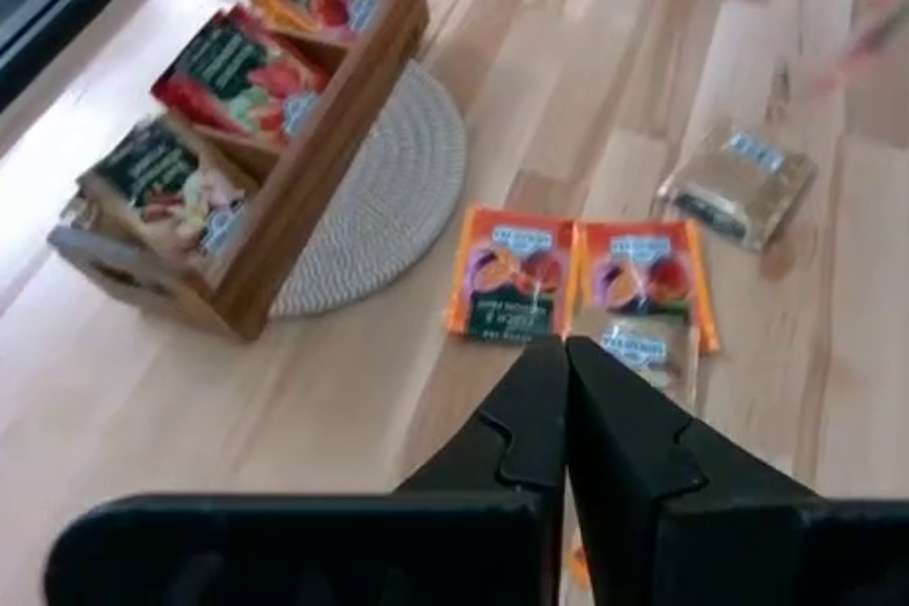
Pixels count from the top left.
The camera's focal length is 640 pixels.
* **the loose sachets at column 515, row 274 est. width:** 56 mm.
